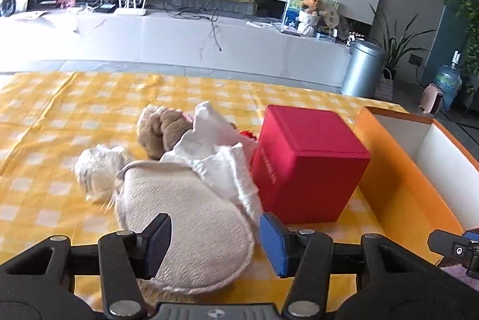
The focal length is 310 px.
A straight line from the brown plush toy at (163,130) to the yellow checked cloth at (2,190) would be 25.1 centimetres long.
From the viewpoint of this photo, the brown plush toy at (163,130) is 36.1 centimetres away.
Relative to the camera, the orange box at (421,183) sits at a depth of 33.6 centimetres.
